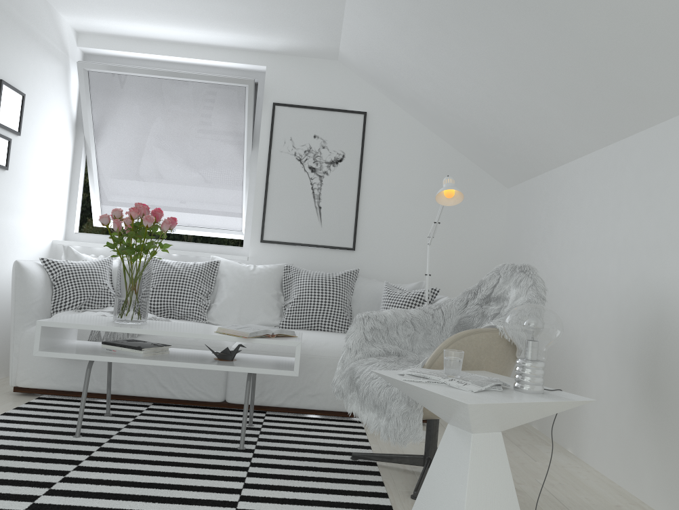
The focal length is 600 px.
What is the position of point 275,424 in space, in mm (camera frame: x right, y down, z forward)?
(-348, 919, 3265)

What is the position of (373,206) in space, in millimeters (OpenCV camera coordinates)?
(257, -372, 4611)

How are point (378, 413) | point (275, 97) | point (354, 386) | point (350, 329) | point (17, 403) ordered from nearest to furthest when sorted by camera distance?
point (378, 413)
point (354, 386)
point (350, 329)
point (17, 403)
point (275, 97)

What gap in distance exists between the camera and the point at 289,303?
13.1ft

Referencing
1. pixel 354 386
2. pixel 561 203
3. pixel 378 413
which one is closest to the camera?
pixel 378 413

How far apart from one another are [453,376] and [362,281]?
7.35 ft

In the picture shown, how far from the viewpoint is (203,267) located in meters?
4.12

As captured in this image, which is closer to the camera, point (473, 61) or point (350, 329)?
point (350, 329)

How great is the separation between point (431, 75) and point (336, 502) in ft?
8.61

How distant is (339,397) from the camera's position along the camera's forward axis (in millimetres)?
2647

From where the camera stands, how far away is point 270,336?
9.35ft

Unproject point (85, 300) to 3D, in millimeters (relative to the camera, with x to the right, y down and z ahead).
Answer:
(-1586, 285, 3750)

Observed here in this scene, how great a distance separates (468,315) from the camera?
114 inches

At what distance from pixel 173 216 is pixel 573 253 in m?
3.17

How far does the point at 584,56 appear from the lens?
2.58 m

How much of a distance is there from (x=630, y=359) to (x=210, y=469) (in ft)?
6.24

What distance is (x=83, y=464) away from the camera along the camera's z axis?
2385 mm

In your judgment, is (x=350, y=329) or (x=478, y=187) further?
(x=478, y=187)

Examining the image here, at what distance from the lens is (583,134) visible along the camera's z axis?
3.17m

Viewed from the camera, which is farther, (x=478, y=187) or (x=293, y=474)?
(x=478, y=187)

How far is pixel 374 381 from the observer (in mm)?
2454

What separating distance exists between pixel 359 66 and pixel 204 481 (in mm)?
3180

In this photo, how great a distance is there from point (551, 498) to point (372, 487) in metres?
0.74
